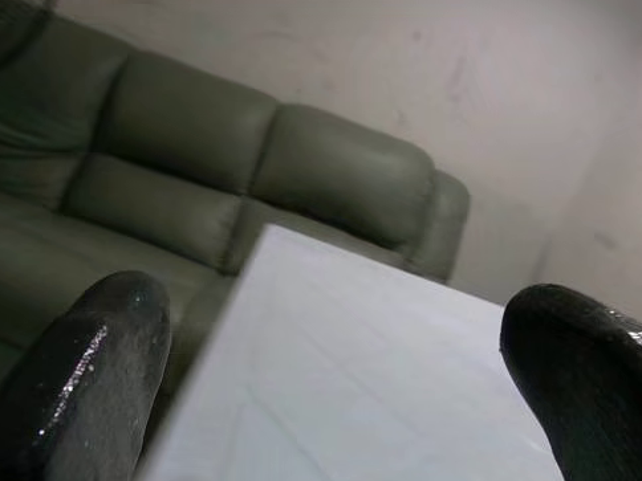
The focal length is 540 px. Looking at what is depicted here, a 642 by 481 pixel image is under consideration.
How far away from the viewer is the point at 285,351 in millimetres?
440

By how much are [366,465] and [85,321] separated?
28.4 centimetres

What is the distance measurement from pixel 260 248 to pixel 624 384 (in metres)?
0.67

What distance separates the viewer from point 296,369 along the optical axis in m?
0.42

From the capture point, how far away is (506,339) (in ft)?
0.33

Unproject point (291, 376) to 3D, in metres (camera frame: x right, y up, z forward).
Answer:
(-0.022, -0.102, 0.398)

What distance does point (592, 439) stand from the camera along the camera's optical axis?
0.08 metres

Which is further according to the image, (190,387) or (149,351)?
(190,387)

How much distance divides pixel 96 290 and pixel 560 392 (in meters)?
0.07

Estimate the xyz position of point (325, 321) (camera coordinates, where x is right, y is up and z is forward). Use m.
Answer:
(0.005, -0.083, 0.551)

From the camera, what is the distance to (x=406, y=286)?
2.682ft

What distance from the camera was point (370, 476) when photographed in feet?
1.03

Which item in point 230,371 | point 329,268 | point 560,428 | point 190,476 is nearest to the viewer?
point 560,428

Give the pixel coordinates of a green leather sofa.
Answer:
(204,166)

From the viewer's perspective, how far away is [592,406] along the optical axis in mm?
76

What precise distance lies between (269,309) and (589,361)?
17.94 inches

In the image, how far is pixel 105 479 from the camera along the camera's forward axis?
0.07m

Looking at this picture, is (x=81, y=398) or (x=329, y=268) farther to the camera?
(x=329, y=268)
